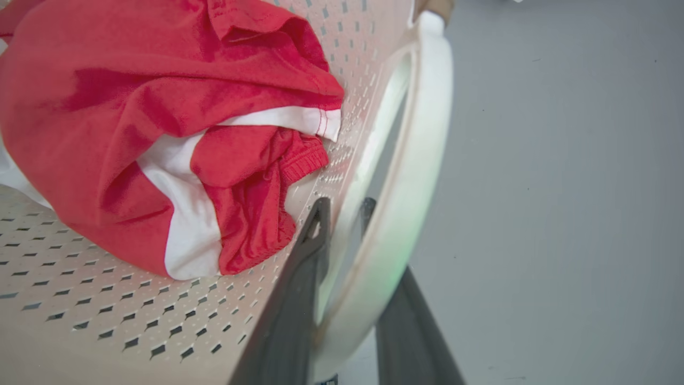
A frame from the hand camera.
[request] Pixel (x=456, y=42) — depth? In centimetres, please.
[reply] Roughly 48.3 cm
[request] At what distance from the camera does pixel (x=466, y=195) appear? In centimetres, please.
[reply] Roughly 46.3 cm
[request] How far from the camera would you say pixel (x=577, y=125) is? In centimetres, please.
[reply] Roughly 50.2 cm
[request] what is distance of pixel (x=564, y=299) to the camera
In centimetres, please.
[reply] Roughly 46.0 cm
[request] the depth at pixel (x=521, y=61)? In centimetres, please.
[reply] Roughly 50.0 cm
